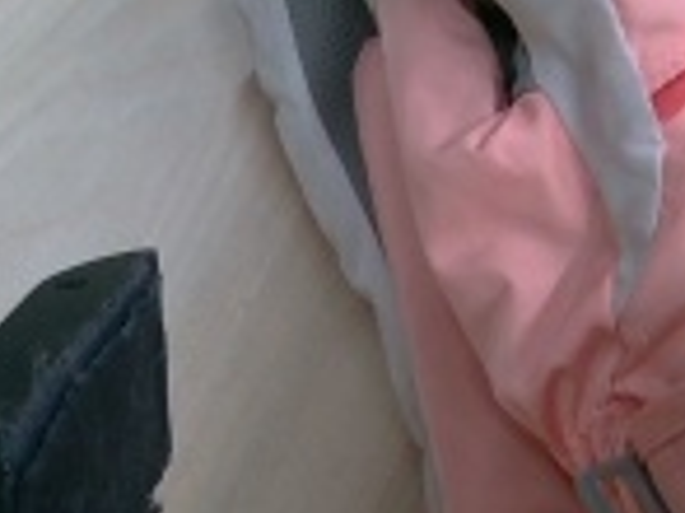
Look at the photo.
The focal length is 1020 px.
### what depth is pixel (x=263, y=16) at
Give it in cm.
20.3

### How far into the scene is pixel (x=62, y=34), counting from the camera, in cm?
22.2

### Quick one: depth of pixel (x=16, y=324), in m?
0.085

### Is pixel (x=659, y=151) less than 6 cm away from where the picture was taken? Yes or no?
no

